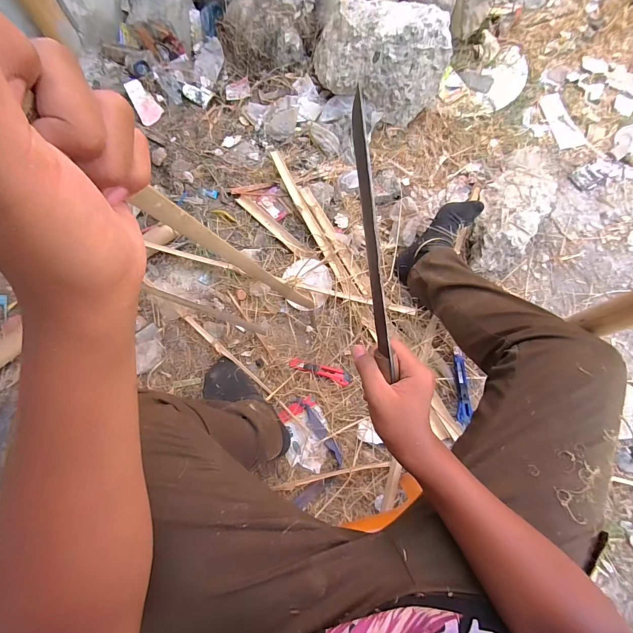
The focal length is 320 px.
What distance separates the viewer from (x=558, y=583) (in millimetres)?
281

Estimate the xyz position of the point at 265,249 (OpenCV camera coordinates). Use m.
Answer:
(-0.132, -0.171, 0.826)

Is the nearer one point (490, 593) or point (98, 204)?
point (98, 204)

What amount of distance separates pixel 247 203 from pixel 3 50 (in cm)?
79.3

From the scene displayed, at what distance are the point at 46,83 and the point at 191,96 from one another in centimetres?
104.2

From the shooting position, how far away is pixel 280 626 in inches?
11.05

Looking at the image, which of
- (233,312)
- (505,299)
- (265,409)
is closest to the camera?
(505,299)

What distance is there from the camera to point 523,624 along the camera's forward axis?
28.7cm

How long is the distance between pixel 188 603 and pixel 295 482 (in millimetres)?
410

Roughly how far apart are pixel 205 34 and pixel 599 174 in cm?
121.2

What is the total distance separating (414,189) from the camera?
0.90 m

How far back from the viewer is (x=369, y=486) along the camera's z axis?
0.66 metres

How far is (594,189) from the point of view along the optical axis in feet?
2.91

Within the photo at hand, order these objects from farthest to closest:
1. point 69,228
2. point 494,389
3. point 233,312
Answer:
point 233,312 > point 494,389 > point 69,228

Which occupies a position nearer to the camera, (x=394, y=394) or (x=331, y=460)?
(x=394, y=394)

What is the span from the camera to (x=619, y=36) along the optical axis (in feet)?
3.30

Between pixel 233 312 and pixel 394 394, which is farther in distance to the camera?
pixel 233 312

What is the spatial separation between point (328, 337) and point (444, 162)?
0.61 m

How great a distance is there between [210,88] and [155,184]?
13.54 inches

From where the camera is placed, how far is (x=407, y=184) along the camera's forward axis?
89.0 centimetres

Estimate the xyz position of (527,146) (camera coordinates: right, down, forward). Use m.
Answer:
(0.593, -0.481, 0.917)

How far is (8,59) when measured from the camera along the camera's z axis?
10.1 cm

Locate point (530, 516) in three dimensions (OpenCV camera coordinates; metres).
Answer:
(0.237, 0.223, 0.365)
